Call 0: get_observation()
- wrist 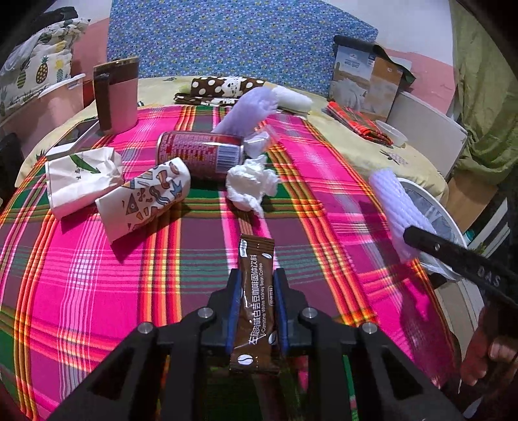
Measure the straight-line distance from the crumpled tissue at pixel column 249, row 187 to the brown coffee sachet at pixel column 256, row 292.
Around 89 mm.
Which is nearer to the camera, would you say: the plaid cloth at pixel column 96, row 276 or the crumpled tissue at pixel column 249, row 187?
The plaid cloth.
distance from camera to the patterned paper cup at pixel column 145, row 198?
About 126 mm.
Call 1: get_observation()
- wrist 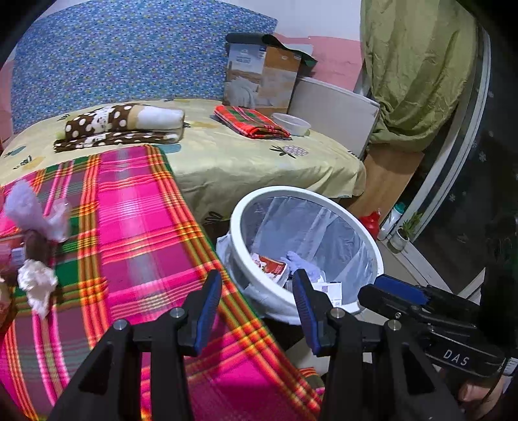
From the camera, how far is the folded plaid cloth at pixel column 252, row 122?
826 mm.
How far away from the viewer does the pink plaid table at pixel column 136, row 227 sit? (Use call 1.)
The depth is 211 mm.
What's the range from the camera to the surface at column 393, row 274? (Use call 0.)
166 mm or so.
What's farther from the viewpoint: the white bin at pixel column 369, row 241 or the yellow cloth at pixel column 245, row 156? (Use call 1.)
The yellow cloth lies farther out.
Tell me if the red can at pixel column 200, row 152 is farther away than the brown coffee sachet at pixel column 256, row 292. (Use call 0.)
yes
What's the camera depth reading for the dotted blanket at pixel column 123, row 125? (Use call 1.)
It's about 496 mm away.
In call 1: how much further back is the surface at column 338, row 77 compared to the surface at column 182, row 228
Around 691 mm, I think.
